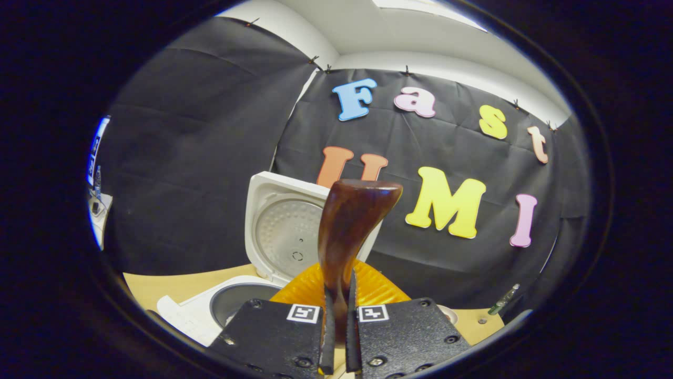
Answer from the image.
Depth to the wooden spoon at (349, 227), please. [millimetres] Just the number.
77

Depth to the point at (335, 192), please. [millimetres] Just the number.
78

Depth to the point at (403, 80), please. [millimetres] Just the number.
715

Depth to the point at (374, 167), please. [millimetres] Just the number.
727

